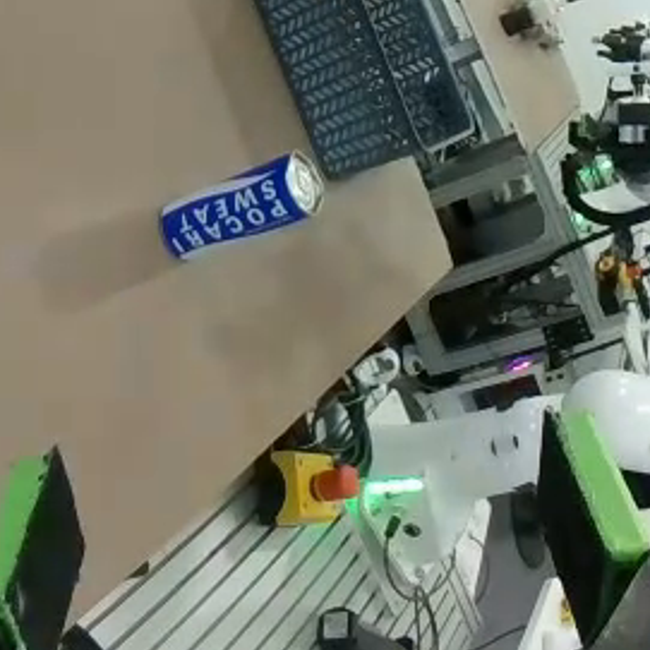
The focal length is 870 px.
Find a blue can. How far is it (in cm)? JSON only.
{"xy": [272, 197], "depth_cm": 66.8}
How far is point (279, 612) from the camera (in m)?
0.89
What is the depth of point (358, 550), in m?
1.04
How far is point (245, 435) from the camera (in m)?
0.73
